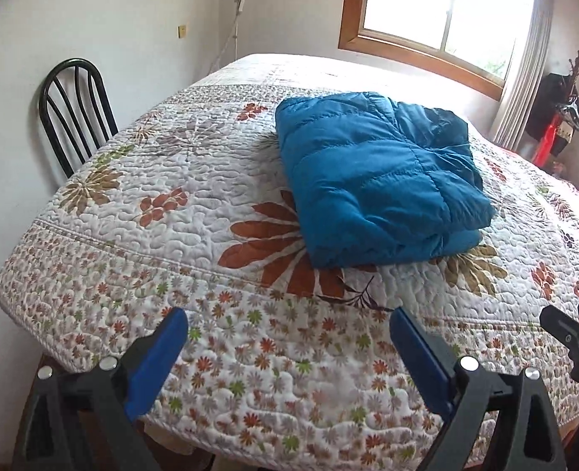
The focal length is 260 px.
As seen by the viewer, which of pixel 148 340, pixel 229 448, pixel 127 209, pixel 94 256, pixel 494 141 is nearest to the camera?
pixel 148 340

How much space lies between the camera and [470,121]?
5.234 ft

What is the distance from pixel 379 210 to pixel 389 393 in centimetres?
15.4

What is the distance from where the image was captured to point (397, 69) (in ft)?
4.996

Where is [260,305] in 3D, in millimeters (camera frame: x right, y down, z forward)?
(-26, 60, 218)

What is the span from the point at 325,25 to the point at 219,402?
2.074 metres

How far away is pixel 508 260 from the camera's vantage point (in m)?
0.263

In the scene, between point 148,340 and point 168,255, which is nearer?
point 148,340

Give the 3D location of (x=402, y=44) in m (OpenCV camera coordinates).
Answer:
(0.850, -1.443, 1.421)

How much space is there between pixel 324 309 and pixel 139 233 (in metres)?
0.222

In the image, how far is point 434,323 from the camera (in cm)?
20.8

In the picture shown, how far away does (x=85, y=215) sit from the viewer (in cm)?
28.1

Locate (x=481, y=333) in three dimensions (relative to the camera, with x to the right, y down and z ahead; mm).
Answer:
(197, 99, 197)

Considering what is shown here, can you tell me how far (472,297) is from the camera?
8.83 inches

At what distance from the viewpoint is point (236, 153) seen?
0.377 metres

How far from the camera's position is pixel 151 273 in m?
0.233

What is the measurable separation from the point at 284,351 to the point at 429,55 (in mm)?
2150

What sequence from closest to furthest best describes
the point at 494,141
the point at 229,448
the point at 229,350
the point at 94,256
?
the point at 229,448 < the point at 229,350 < the point at 94,256 < the point at 494,141

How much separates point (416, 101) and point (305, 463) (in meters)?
0.904

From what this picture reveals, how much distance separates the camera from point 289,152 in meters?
0.293

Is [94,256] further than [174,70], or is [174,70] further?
[174,70]

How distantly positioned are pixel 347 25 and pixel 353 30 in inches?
2.47

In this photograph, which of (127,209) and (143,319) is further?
(127,209)
